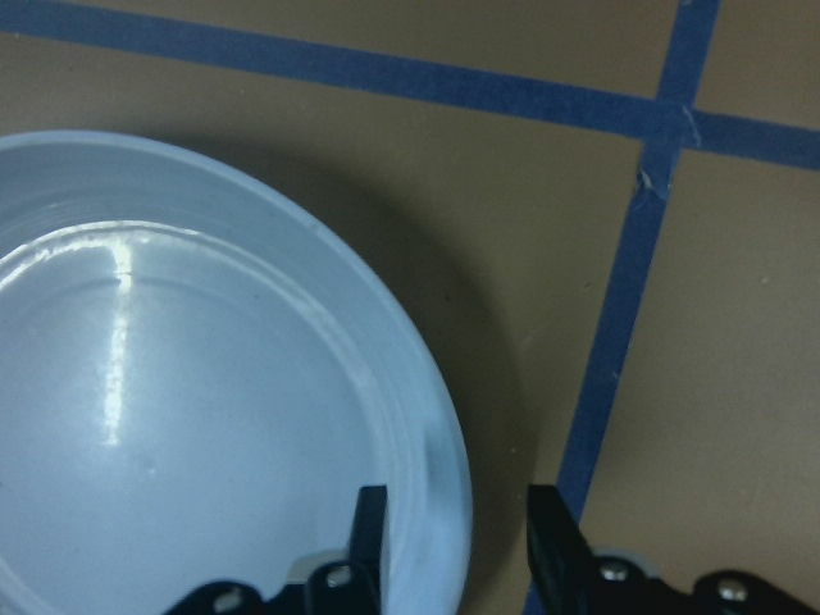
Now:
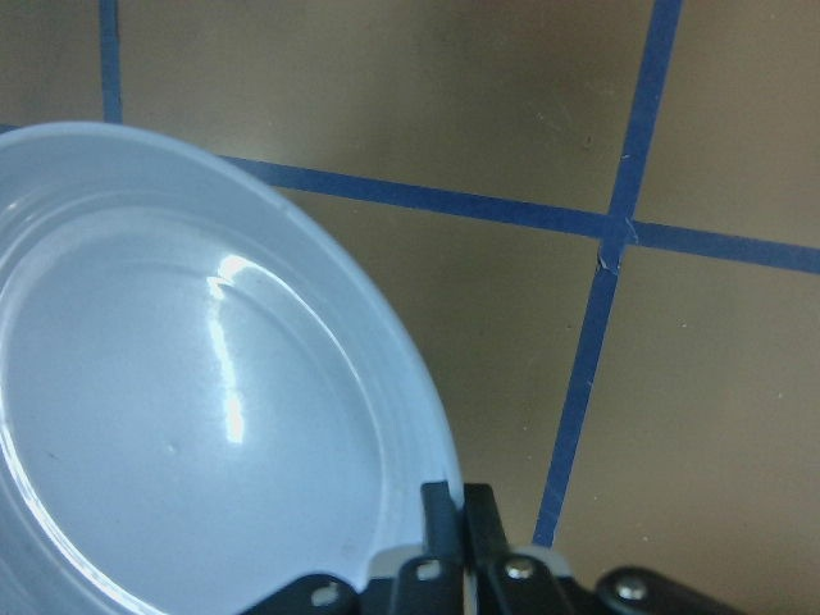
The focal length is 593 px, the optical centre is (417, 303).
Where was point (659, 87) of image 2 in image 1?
out of view
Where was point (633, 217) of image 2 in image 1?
[694, 103]
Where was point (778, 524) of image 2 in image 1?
out of view
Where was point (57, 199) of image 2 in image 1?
out of view
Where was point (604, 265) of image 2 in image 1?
[646, 184]
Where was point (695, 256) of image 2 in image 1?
[785, 169]
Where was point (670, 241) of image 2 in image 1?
[749, 144]
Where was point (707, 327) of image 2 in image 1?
[798, 281]
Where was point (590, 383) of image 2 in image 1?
[617, 375]
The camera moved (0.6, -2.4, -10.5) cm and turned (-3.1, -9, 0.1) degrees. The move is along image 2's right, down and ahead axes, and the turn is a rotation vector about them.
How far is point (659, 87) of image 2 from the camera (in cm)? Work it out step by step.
Match in image 1: out of view, so can't triangulate
Depth by eye ≈ 22.6 cm
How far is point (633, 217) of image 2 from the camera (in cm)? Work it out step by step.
Match in image 1: (694, 103)
Lens distortion: small
Corrected for the turn = (694, 103) rotated by (3.1, 9, -0.1) degrees = (825, 45)
Shift in x = 825 − 633 = 192 px
Pixels from centre = 825 − 417 = 408 px
Depth = (focal length × move right − pixels from centre × move ahead) / shift = (593 × 0.6 − 408 × (-10.5)) / 192 = (355.8 − (-4284)) / 192 = 4639.8 / 192 = 24.2 cm
